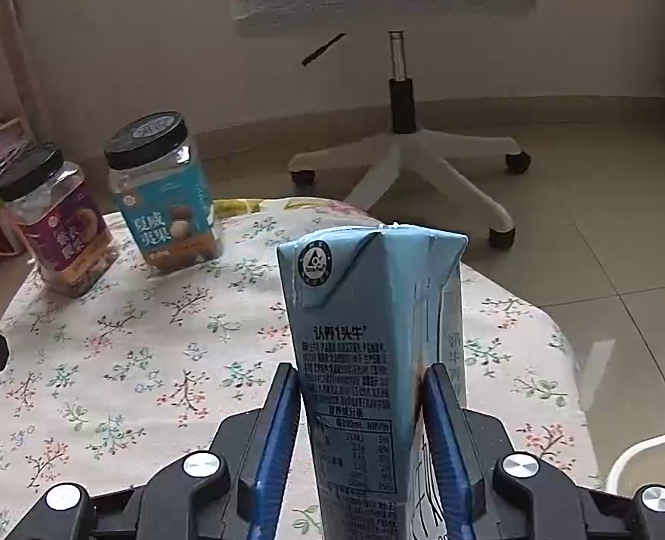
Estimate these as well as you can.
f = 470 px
- Judging by depth only, is the point at (94, 17) nearer to the viewer than the point at (400, 515)? Write 1 for yes and 0 for no.
- 0
- Which one is farther, camera-wise: the point at (227, 141) or the point at (327, 186)?
- the point at (227, 141)
- What's the camera depth reading for the point at (572, 26)?
- 109.3cm
- Distance between the point at (94, 17) and the point at (143, 514) please
- 144.4cm
